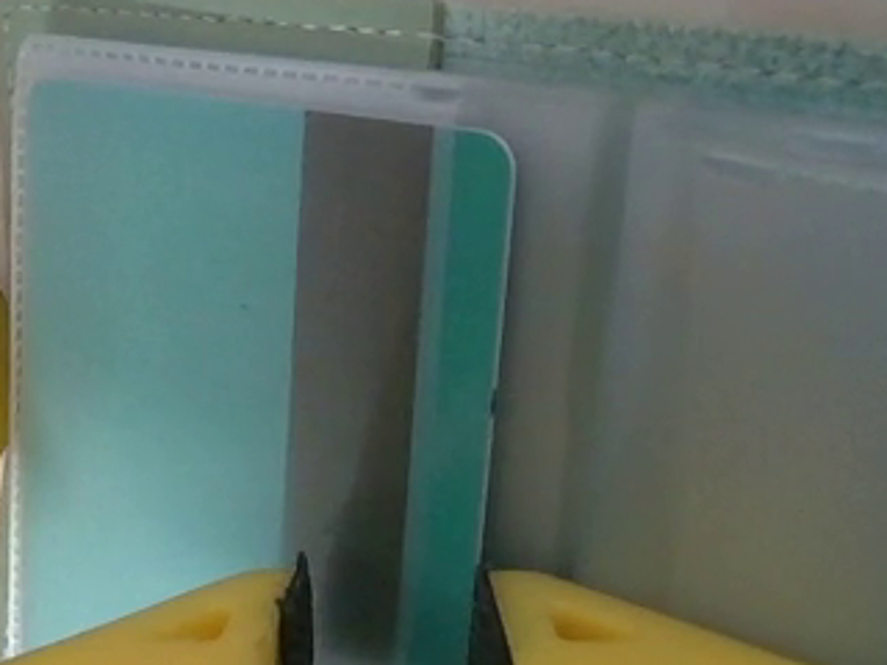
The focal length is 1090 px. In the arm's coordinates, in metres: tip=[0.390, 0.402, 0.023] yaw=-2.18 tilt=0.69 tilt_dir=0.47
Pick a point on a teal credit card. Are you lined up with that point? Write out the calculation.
Teal credit card: pixel (148, 339)
Where the gripper would land if lowered straight down: (419, 607)
Offset right in the image ≈ -0.032 m
Offset up in the image ≈ 0.020 m
Image right, in the arm's axes = (cos(yaw), sin(yaw)) = (cos(-2.18), sin(-2.18)) = (-0.572, -0.820)
Image up, in the arm's axes = (-sin(yaw), cos(yaw)) = (0.820, -0.572)
Move = offset right · image right + offset up · image up = -0.032 · (-0.572, -0.820) + 0.020 · (0.820, -0.572) = (0.035, 0.015) m
Target = tip + move = (0.390, 0.402) + (0.035, 0.015) = (0.425, 0.417) m
Distance to move = √(0.035² + 0.015²) = 0.038 m
Lined up (within 0.02 m)? 0.038 ≥ 0.02, so no
